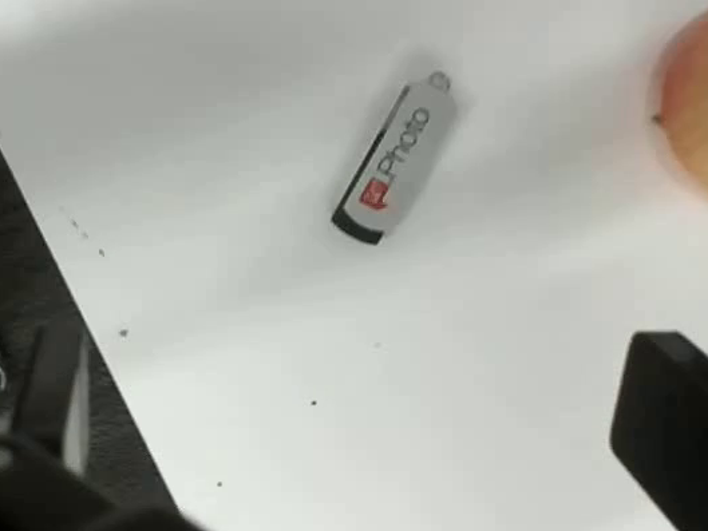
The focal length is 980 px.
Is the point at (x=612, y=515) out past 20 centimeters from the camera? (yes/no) Yes.
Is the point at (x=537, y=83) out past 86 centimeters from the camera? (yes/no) No.
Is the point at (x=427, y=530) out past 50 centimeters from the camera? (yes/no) No.
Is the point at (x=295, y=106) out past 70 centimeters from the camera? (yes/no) No.
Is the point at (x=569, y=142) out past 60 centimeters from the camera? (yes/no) No.
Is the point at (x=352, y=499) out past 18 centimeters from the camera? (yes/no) Yes.
